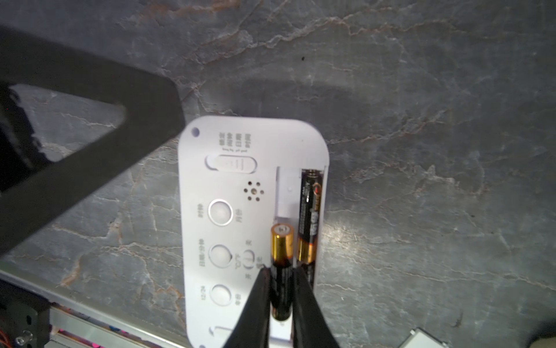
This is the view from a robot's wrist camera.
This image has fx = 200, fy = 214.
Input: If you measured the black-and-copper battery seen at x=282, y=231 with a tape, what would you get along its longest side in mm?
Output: 42
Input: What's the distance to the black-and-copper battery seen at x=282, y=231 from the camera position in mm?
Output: 84
